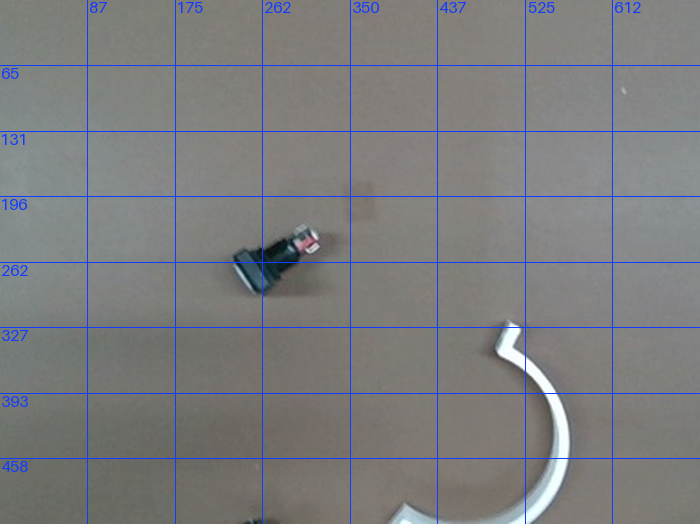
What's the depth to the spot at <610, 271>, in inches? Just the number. 20.6
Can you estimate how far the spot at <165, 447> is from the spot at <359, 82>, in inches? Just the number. 12.7
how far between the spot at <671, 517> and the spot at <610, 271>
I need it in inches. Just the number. 7.9
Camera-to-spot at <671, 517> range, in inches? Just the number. 20.5
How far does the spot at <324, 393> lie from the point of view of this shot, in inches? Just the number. 21.5
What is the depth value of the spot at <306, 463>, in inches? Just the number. 21.6
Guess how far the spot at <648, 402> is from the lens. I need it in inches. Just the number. 20.6
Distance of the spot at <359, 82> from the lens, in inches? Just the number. 21.2
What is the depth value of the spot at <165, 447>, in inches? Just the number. 22.1
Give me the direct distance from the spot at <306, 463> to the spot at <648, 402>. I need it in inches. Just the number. 10.7
